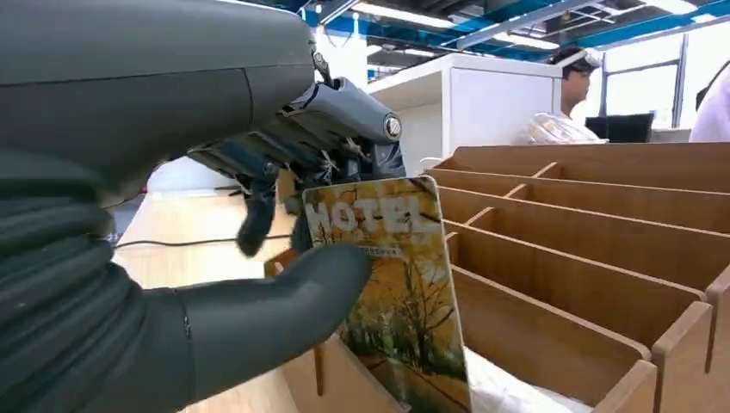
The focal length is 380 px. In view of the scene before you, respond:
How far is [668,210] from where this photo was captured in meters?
0.143

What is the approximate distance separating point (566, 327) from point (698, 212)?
78 millimetres

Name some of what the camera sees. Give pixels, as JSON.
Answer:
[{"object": "card", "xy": [395, 292]}]

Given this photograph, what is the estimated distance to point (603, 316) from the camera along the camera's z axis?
4.68 inches

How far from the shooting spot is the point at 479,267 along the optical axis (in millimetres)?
166

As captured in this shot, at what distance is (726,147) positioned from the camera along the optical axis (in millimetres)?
152

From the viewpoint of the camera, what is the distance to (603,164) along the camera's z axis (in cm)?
19.1

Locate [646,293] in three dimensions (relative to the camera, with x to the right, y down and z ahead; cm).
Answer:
(8.2, 2.4, 10.7)

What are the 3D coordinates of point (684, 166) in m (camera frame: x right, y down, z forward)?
(0.140, -0.019, 0.162)

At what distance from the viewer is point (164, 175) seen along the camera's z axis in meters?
1.393

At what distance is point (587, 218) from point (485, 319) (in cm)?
5.7

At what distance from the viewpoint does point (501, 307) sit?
12.7 cm

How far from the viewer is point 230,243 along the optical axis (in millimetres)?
586

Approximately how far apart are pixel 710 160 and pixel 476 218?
0.321 ft
